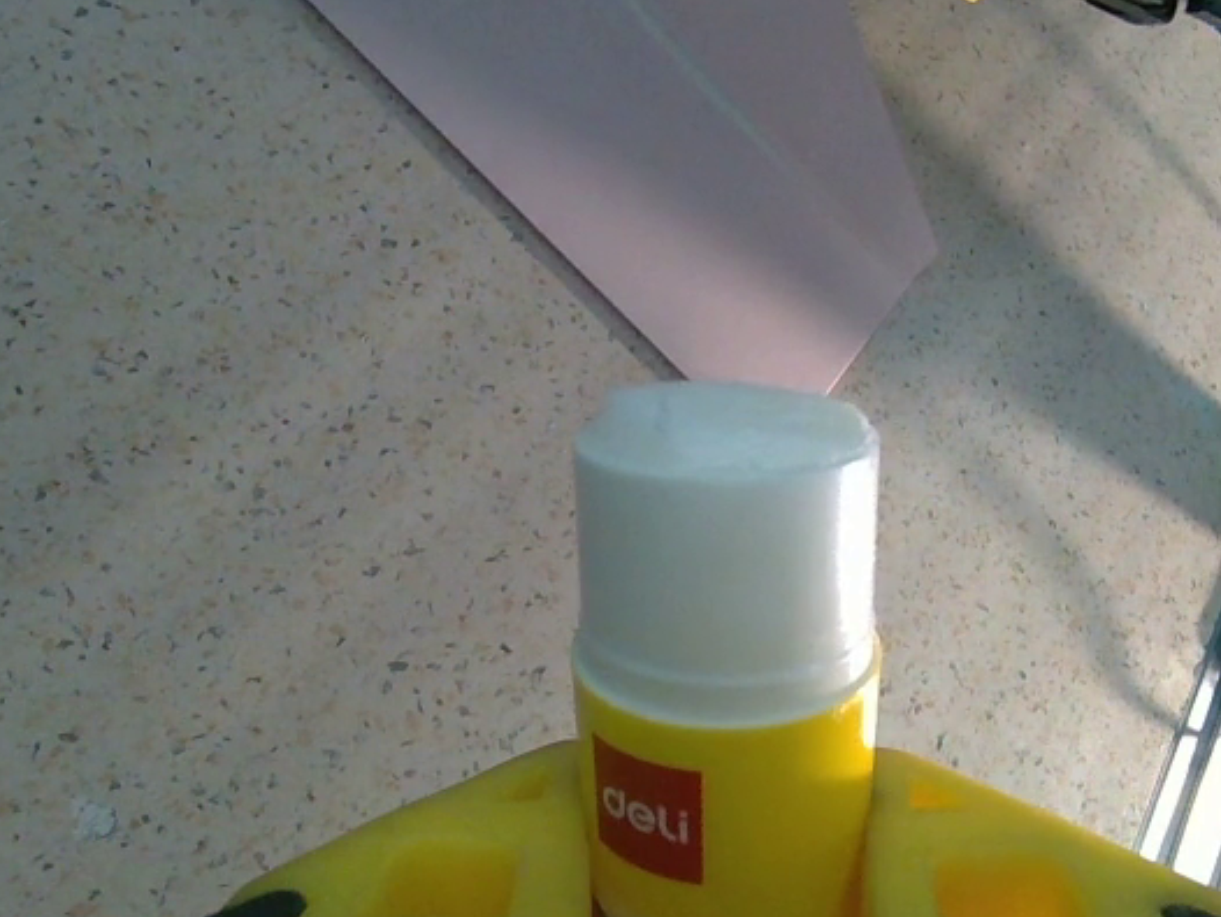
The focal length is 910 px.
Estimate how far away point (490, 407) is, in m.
0.271
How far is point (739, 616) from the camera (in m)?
0.062
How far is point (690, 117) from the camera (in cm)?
33.3
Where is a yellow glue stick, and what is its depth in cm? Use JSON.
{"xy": [727, 658], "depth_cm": 6.3}
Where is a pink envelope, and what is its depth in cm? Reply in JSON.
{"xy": [655, 80], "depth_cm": 33.0}
